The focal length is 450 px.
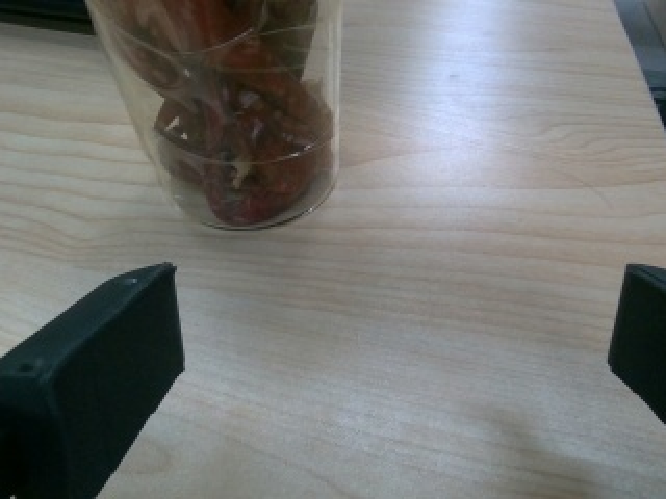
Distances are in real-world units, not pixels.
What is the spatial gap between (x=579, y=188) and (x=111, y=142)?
0.600 feet

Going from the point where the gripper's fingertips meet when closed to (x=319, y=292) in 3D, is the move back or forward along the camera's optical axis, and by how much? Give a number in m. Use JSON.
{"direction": "forward", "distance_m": 0.026}

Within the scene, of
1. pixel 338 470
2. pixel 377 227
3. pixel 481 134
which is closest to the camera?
pixel 338 470

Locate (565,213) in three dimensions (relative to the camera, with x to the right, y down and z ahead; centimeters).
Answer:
(8.3, -1.3, 15.7)

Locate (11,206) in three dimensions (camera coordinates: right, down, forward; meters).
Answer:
(-0.111, -0.015, 0.162)

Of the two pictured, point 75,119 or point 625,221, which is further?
point 75,119

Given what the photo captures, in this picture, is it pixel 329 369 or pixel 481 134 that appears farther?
pixel 481 134

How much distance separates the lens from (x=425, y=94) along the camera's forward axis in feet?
0.668

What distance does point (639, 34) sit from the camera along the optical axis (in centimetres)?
152.9

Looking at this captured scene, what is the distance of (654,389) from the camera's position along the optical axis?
79mm

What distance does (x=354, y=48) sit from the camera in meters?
0.229

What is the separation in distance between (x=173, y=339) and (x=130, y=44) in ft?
0.230

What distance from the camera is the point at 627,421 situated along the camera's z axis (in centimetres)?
11.2

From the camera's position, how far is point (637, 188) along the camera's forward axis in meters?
0.165

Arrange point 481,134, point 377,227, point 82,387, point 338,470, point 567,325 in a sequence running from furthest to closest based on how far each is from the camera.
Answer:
point 481,134
point 377,227
point 567,325
point 338,470
point 82,387

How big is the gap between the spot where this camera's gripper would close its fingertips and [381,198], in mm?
57

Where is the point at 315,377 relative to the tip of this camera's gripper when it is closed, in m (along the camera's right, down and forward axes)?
(-0.019, 0.028, 0.009)

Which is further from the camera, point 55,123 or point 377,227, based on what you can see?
point 55,123

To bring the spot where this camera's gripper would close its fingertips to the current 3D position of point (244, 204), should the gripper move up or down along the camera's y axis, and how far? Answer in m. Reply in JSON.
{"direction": "up", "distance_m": 0.021}

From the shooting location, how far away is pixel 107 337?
6.7 cm

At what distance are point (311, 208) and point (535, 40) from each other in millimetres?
171

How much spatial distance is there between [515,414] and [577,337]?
0.032m

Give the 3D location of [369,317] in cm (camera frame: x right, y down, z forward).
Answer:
(1.1, 2.0, 13.3)

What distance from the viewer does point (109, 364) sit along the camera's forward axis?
0.221 ft

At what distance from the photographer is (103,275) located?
0.143 metres

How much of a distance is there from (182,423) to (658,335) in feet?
0.349

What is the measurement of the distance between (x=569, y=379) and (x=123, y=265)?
136mm
